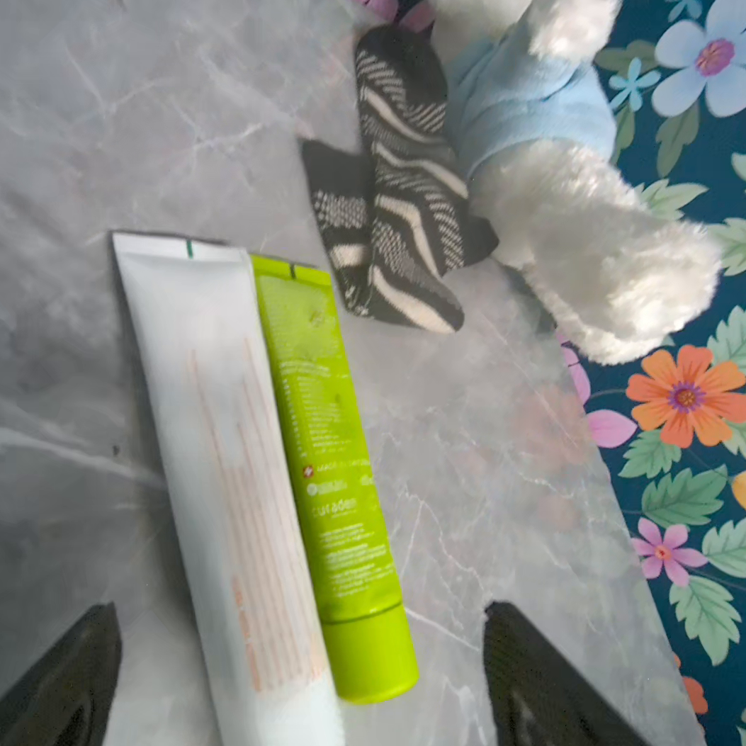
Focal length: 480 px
If the plush toy slid straight away from the gripper, which way would it move across this image, left or right?
Answer: Right.
If this image were shown on a transparent display and viewed from its back, is the green tube to the left or right of the plush toy?
Answer: Right.
If a flash went off at the camera, which object would its light reach first, the plush toy or the green tube?
Answer: The green tube.
If detections are sorted by top-left-origin y in descending order, which comes first, the green tube or the plush toy?
Answer: The green tube.
